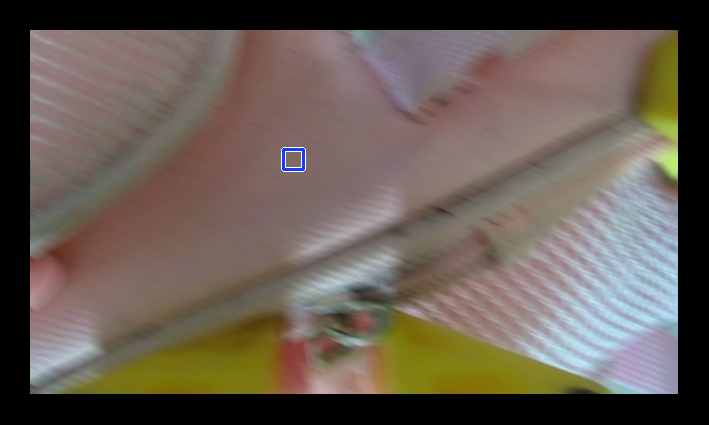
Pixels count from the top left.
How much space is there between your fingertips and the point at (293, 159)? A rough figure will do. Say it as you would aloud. Four centimetres
